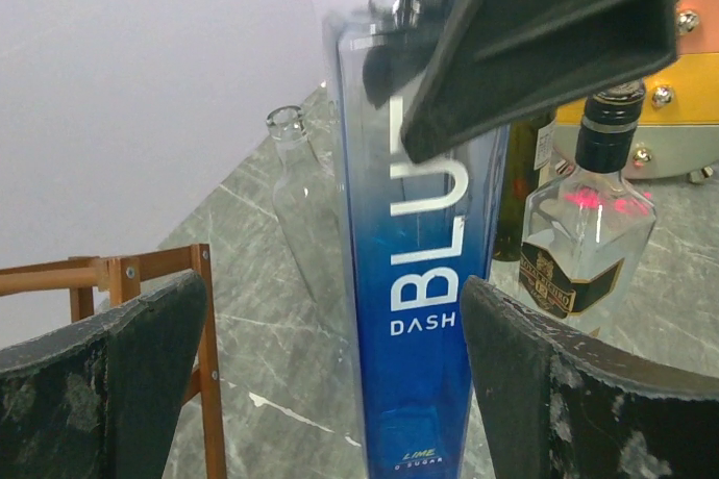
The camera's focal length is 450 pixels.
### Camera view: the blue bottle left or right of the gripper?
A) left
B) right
B)

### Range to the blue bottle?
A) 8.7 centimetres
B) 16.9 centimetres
B)

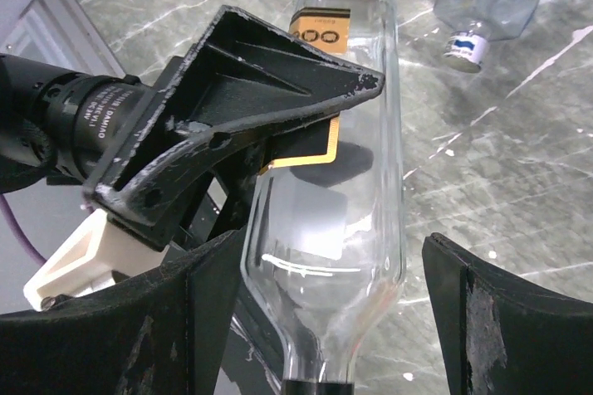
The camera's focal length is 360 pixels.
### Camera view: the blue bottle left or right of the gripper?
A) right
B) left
A)

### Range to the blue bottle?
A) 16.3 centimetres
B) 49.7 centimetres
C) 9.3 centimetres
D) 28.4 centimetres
D)

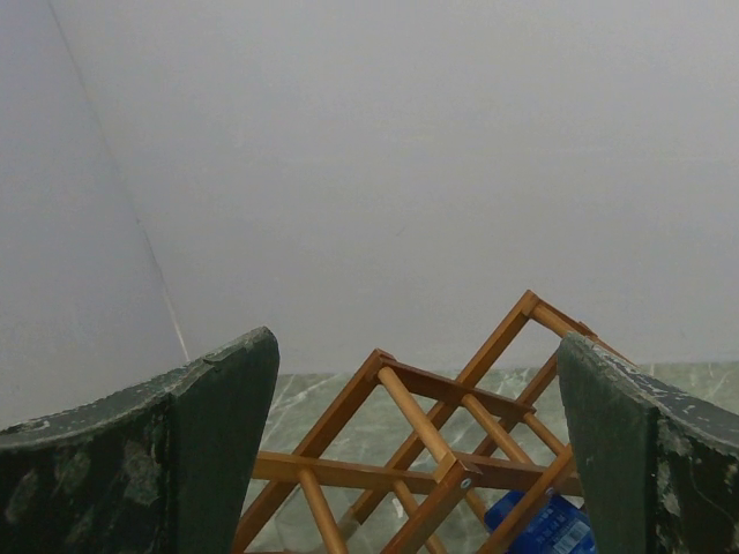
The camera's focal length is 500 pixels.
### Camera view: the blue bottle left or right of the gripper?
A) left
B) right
B)

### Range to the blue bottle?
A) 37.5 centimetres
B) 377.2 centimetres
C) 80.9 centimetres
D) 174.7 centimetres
A)

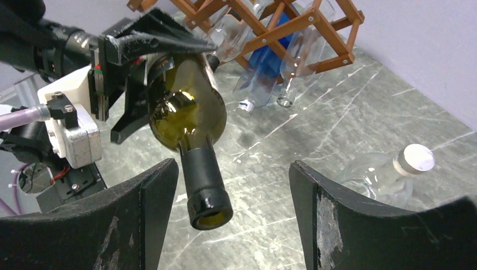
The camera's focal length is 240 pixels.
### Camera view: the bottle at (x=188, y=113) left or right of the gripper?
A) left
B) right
A)

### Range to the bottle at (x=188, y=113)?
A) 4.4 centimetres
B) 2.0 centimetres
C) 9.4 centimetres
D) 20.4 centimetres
D)

